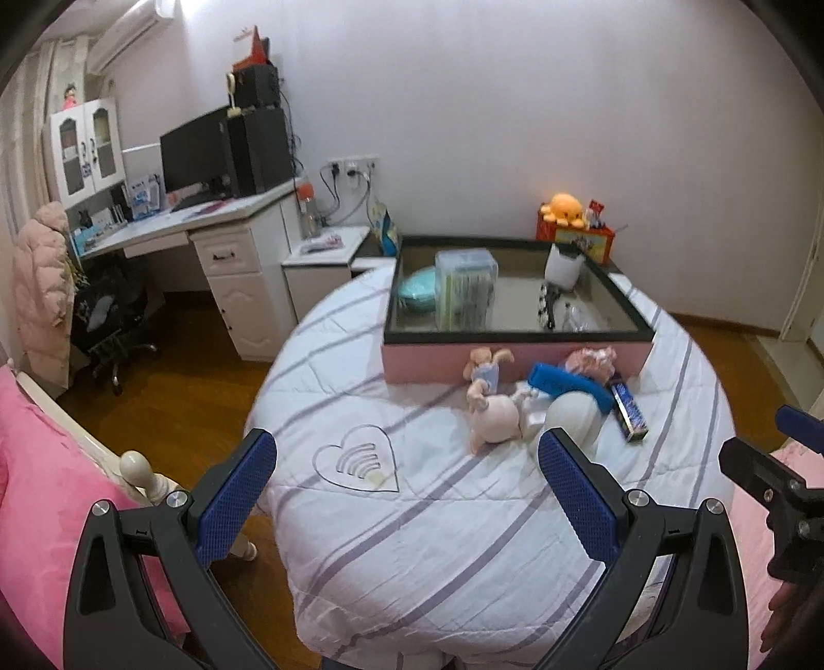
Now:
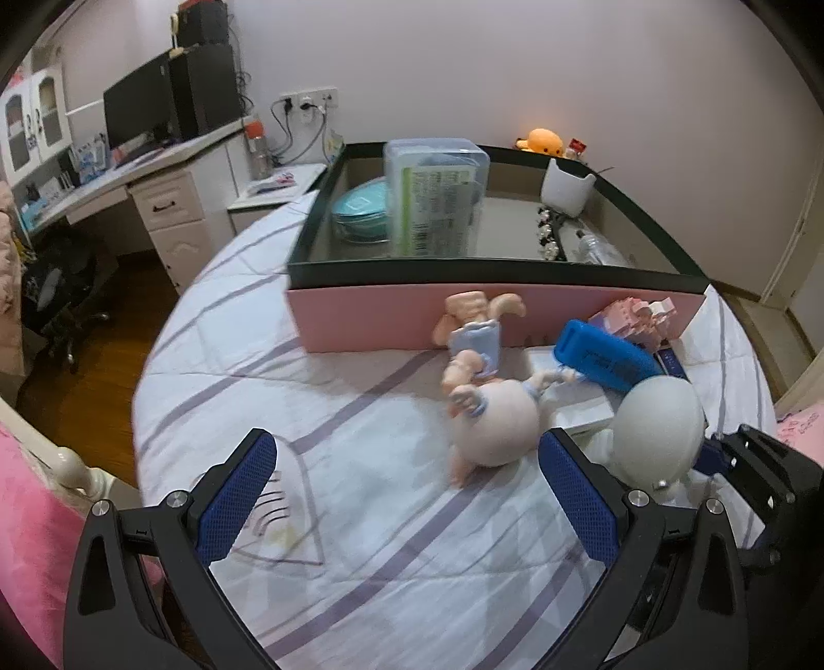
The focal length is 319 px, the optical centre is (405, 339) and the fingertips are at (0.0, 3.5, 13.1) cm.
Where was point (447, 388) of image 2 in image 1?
[468, 397]
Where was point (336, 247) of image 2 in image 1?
[399, 317]
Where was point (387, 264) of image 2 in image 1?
[438, 334]
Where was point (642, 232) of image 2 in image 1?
[616, 300]
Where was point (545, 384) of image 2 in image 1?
[522, 397]
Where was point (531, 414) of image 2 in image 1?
[512, 412]
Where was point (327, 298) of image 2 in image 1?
[401, 351]
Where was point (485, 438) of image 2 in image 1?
[488, 423]
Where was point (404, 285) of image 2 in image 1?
[446, 345]
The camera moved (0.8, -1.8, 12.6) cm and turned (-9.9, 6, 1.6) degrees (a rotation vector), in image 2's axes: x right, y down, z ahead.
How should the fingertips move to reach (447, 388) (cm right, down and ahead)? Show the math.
Match in image 1: (468, 397)
Lens distortion: small
With the camera's turn undone = (468, 397) rotated by (9.9, -6, -1.6) degrees = (434, 340)
Shift in y = 340 - 388 = -48 px
Pixels from centre = 340 - 339 = 1 px
Depth = (focal length * move down - pixels from centre * move ahead) / shift = (319 * (-1.8) - 1 * 12.6) / (-48) = (-574.2 - 12.6) / (-48) = -586.8 / (-48) = 12.2 cm
Right of the camera = (x - centre x) * depth / focal length = (447 - 405) * 12.2 / 319 = 1.6 cm
Down from the camera = (y - centre y) * depth / focal length = (388 - 339) * 12.2 / 319 = 1.9 cm
Offset = (right, down, depth) - fingertips = (1.6, 1.9, 12.2) - (0.0, 3.5, 13.1) = (1.6, -1.6, -0.9) cm
If I closed now, would that point be between the fingertips? maybe
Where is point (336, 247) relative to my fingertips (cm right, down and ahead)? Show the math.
Match in image 1: (399, 317)
Lens distortion: too large to triangulate
Estimated depth: about 23.5 cm
Right of the camera: about -5.3 cm
Down from the camera: about -7.1 cm
Offset = (right, down, depth) - fingertips = (-5.3, -7.1, 23.5) - (0.0, 3.5, 13.1) = (-5.3, -10.6, 10.4) cm
If I closed now, would that point be between the fingertips? no
